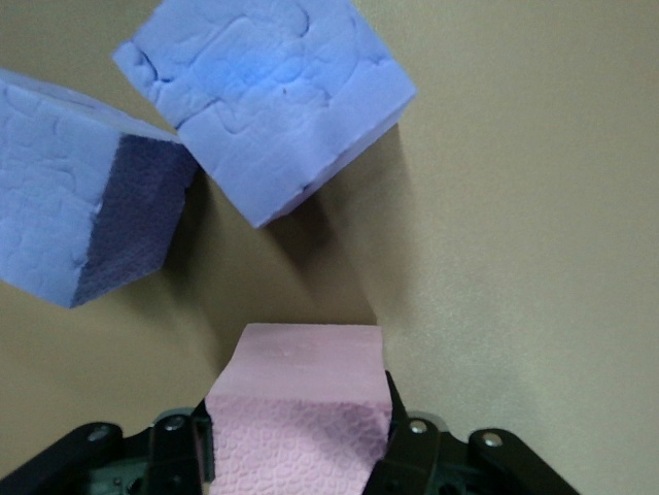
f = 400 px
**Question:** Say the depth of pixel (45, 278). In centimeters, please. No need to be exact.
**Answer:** Approximately 12 cm.

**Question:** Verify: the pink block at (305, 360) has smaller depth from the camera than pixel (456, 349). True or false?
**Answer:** true

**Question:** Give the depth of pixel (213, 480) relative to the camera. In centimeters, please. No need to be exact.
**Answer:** 12 cm, roughly.

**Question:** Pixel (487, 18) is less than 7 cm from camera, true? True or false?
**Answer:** false

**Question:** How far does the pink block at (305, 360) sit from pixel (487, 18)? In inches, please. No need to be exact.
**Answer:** About 6 in, straight-line.

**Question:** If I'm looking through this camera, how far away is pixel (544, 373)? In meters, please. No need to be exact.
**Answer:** 0.18 m or so.

